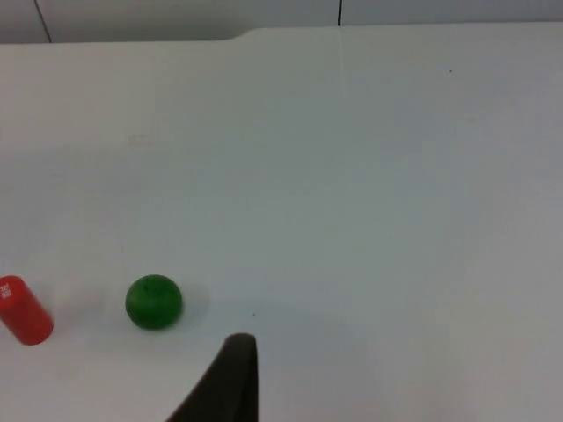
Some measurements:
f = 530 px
width across the ball near <154, 301> - 44 mm
depth at the cylinder near <24, 309> - 397 mm
camera range to the ball near <154, 301> - 410 mm
